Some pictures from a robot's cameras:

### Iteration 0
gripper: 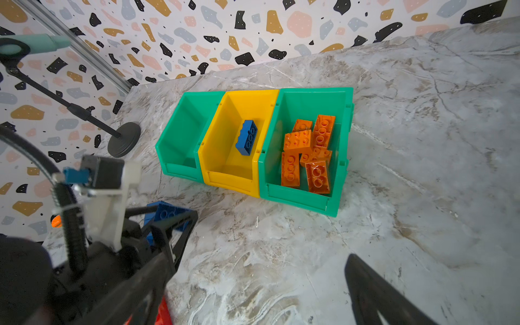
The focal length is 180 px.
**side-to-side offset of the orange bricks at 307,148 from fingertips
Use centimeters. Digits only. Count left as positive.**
-8.5


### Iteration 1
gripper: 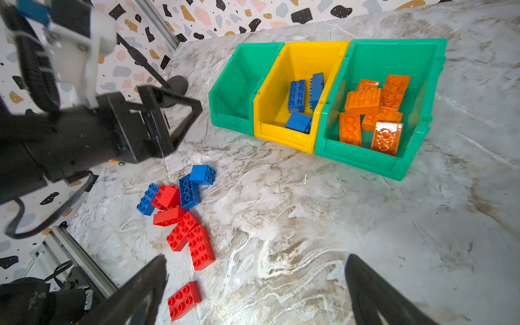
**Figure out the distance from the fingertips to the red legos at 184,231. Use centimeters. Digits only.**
29.5

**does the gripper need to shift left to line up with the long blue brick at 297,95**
No.


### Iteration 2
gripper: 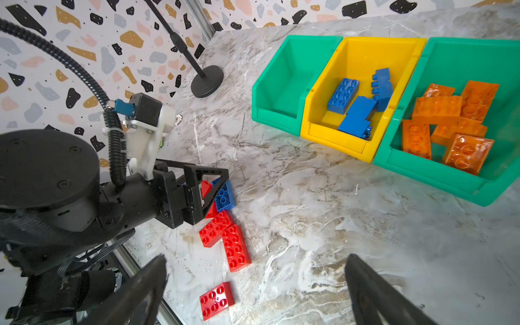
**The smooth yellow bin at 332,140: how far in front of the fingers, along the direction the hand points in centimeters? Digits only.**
21.8

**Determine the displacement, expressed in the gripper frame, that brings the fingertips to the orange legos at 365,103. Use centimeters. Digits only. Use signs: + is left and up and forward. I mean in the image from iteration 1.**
[-17.0, 3.6, 23.1]

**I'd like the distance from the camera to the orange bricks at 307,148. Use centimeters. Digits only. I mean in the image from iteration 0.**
30.6


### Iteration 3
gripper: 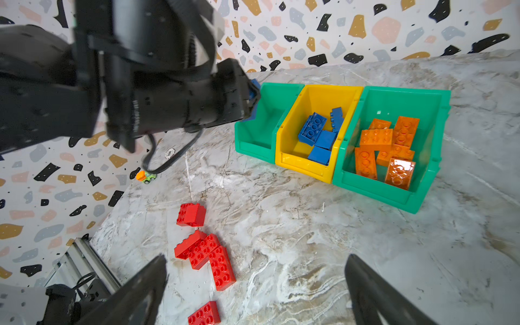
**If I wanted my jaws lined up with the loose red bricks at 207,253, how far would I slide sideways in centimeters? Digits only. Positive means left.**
9.8


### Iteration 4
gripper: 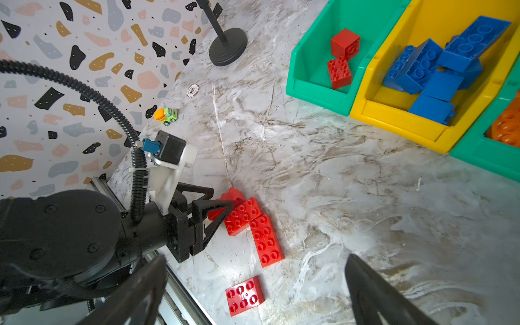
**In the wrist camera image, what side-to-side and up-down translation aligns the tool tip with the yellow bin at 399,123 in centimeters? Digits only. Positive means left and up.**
[-18.6, 2.3]


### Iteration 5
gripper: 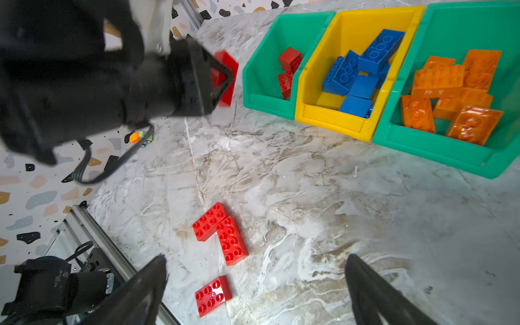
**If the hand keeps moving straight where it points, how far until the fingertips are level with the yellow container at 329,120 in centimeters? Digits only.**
21.4

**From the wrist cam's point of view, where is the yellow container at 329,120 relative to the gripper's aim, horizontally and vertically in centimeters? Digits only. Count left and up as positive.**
[-11.1, 1.5]

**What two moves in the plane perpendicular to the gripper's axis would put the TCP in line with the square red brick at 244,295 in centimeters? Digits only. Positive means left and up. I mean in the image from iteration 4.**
[1.9, -18.5]

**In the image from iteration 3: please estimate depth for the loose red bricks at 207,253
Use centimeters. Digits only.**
36.3

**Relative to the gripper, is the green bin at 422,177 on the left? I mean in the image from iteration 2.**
No.

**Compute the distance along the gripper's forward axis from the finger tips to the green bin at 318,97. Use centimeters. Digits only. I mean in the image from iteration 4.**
25.2

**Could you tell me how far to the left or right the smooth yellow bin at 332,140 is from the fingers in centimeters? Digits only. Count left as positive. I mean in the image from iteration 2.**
-12.2

